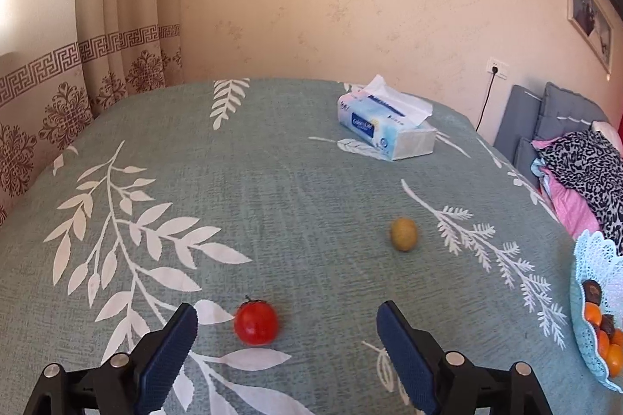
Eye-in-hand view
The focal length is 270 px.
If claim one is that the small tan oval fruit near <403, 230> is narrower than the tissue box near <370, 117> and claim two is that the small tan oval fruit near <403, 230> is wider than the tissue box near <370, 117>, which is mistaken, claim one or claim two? Claim two
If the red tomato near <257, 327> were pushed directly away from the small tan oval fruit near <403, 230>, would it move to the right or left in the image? Left
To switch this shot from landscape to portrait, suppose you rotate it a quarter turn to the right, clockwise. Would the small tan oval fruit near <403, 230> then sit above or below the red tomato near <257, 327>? Below
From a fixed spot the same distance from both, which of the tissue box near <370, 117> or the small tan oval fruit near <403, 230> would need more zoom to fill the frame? The small tan oval fruit
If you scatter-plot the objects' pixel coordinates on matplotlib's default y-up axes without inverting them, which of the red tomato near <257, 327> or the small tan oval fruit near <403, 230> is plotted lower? The small tan oval fruit
